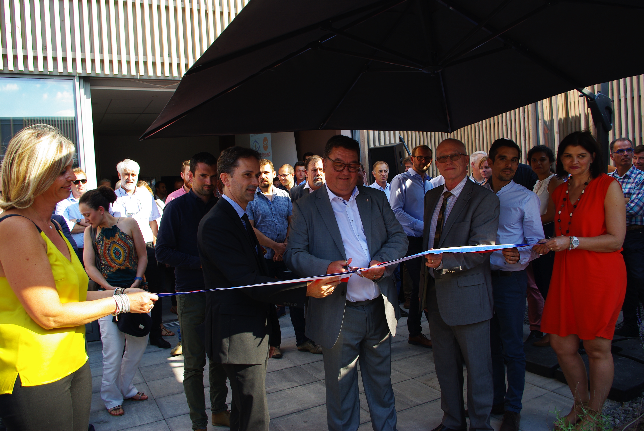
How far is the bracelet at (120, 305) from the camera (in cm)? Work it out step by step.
Edges: (117, 294), (116, 321)
Actual size: about 8.6 cm
Size in the image = sqrt((117 - 116)^2 + (321 - 294)^2) = 27 px
Focal length: about 480 px
Distance from the camera = focal length * actual size / size in the image = 480 * 8.6 / 27 = 152.9 cm
